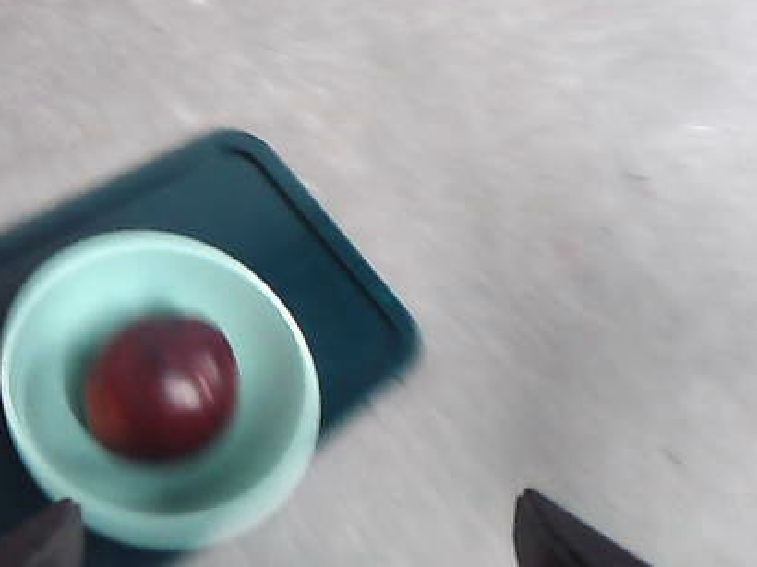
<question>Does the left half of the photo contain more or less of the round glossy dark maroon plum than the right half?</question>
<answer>more</answer>
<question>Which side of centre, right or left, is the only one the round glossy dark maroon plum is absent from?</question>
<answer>right</answer>
